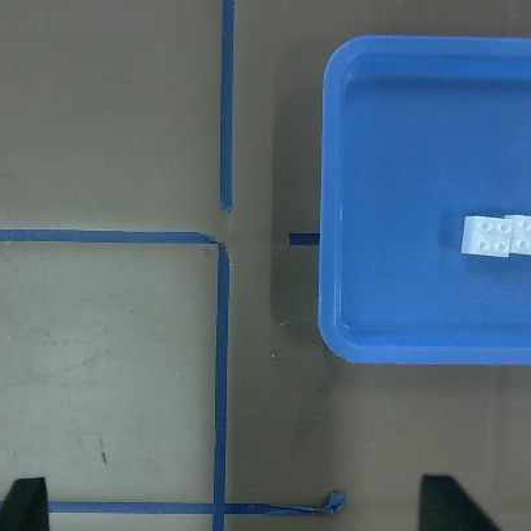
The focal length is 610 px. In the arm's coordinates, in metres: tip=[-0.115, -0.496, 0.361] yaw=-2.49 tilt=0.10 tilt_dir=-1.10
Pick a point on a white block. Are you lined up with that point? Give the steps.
White block: at (488, 235)
Where the gripper would land: (200, 326)
Offset right in the picture ~ 0.241 m
Offset up in the picture ~ 0.073 m
Picture right, in the arm's axes = (cos(yaw), sin(yaw)) = (cos(-2.49), sin(-2.49)) = (-0.795, -0.606)
Picture up, in the arm's axes = (-sin(yaw), cos(yaw)) = (0.606, -0.795)
Move = offset right * picture right + offset up * picture up = 0.241 * (-0.795, -0.606) + 0.073 * (0.606, -0.795) = (-0.147, -0.204) m
Goal = tip + move = (-0.115, -0.496) + (-0.147, -0.204) = (-0.262, -0.700) m
Length of the move = sqrt((-0.147)**2 + (-0.204)**2) = 0.251 m
Lined up (within 0.02 m)? 0.251 >= 0.02, so no
